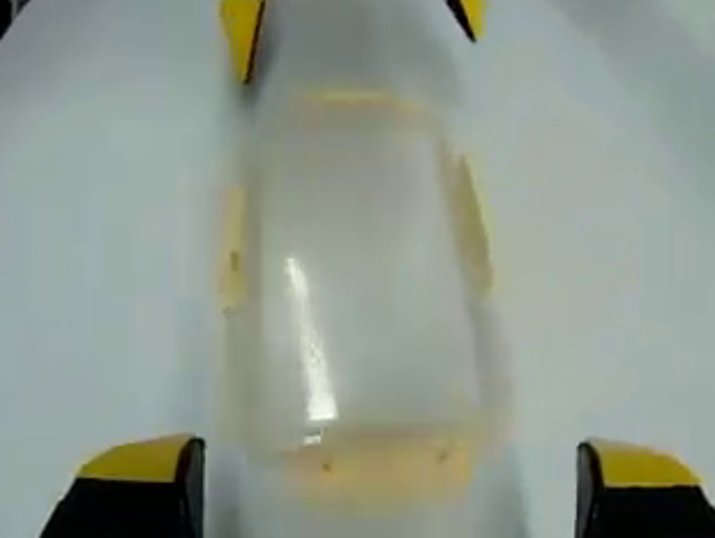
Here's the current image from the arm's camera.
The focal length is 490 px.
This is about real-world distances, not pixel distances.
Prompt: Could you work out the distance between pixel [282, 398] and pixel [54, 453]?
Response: 10.0cm.

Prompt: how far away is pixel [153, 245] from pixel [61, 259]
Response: 4.9cm.

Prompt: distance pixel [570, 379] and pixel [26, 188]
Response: 28.7cm.

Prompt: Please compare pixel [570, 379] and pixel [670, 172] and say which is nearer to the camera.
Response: Pixel [570, 379].

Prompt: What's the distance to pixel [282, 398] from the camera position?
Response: 18.3cm.

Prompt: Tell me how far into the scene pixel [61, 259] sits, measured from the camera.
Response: 20.2cm.

